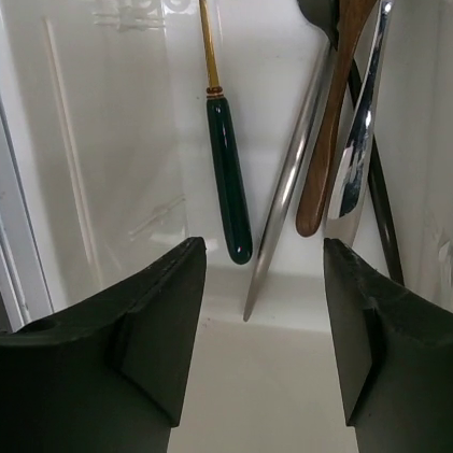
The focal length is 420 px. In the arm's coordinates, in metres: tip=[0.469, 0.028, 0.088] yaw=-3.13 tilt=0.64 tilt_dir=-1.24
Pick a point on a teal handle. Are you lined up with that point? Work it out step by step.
Teal handle: pixel (225, 152)
Going straight down, the gripper lands at: (293, 199)
Offset right in the image ≈ -0.031 m
Offset up in the image ≈ 0.023 m
Image right, in the arm's axes = (cos(yaw), sin(yaw)) = (cos(-3.13), sin(-3.13)) = (-1.000, -0.012)
Image up, in the arm's axes = (-sin(yaw), cos(yaw)) = (0.012, -1.000)
Move = offset right × image right + offset up × image up = -0.031 × (-1.000, -0.012) + 0.023 × (0.012, -1.000) = (0.031, -0.023) m
Target = tip + move = (0.469, 0.028) + (0.031, -0.023) = (0.500, 0.005) m
Length of the move = √(0.031² + (-0.023)²) = 0.039 m
Lined up (within 0.02 m)? 0.039 ≥ 0.02, so no
